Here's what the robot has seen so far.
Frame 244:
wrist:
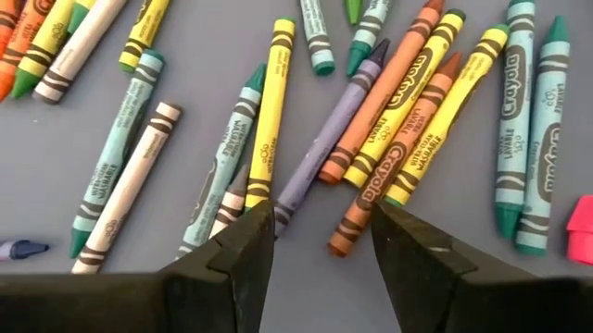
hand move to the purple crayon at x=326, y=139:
right by 0 cm / up by 2 cm / forward by 2 cm
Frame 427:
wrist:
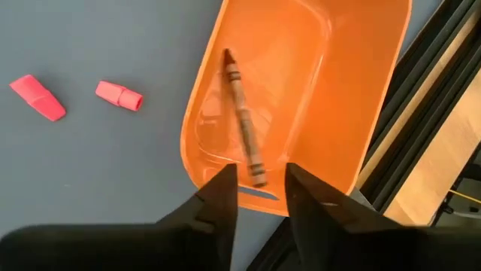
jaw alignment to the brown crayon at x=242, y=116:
left by 1 cm / up by 1 cm
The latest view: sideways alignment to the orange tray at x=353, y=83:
right by 6 cm
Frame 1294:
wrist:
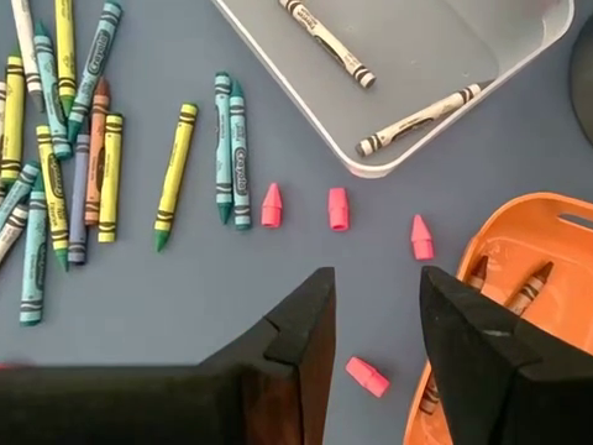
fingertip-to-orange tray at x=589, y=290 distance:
17 cm
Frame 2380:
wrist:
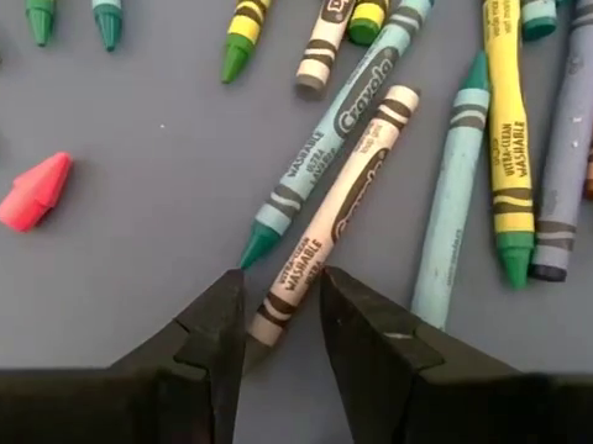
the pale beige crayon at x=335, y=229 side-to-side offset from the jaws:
right by 1 cm
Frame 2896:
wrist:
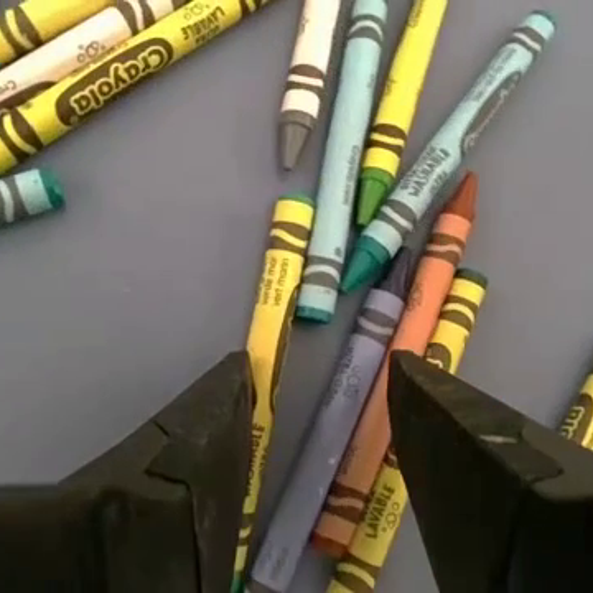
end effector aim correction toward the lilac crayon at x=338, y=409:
right by 0 cm / down by 1 cm
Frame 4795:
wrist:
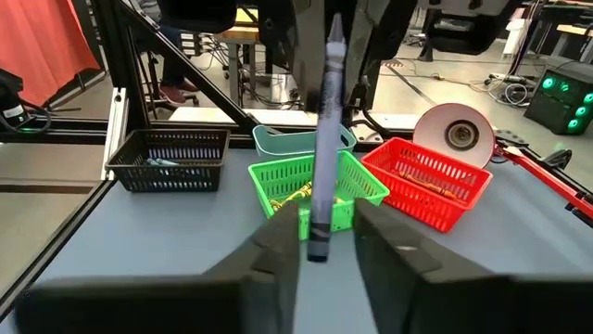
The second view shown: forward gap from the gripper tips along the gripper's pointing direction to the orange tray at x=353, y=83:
7 cm
